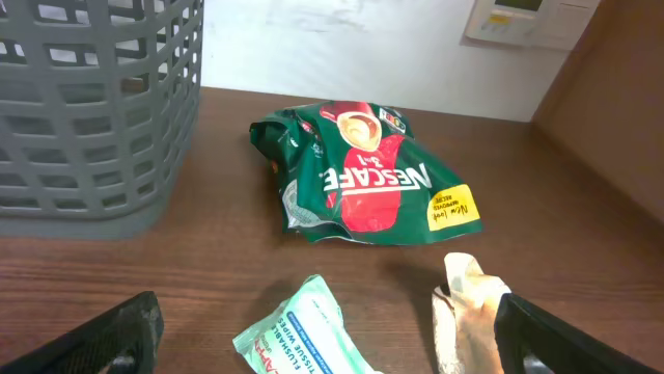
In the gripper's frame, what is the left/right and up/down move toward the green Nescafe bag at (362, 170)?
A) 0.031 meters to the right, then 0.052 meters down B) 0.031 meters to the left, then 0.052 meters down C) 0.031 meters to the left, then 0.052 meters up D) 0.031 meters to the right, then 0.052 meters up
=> A)
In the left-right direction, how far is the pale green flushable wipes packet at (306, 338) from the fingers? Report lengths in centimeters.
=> 1.5 centimeters to the left.
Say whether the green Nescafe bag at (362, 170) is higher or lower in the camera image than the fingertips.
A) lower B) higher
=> B)
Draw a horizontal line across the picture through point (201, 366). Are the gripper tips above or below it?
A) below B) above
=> B)
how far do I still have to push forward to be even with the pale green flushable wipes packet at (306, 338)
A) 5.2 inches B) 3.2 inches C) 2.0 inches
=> B)
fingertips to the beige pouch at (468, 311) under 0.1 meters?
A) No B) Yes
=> A)
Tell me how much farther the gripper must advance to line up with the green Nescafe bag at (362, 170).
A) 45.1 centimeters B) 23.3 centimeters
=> B)
